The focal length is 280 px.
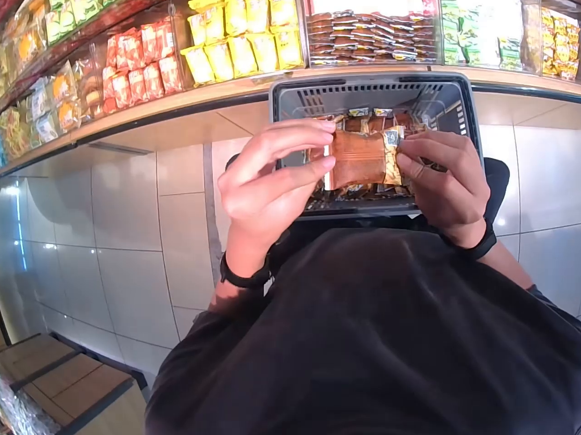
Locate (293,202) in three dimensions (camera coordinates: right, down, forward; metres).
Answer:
(0.003, -0.014, 0.252)

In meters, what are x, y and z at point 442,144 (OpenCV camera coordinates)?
(0.121, -0.058, 0.195)

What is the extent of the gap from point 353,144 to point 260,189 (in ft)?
0.277

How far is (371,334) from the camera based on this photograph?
216 millimetres

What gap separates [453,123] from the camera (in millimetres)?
598

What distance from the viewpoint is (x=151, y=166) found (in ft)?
4.246

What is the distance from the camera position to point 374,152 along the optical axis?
219mm

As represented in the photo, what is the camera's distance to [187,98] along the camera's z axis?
65.2 cm

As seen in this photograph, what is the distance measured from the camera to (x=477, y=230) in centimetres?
28.6

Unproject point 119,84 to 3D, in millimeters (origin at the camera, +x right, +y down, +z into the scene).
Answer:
(-479, -349, 596)

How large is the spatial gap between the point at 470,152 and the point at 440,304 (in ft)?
0.462

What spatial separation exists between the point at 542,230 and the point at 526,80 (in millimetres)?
898

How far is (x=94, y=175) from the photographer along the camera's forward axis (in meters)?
1.376

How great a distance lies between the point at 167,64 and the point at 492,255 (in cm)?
76.1

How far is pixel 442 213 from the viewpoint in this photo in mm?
239

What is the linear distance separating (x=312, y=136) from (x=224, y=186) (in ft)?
0.266

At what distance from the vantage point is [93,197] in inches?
54.93

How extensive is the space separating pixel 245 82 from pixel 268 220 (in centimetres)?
46.7
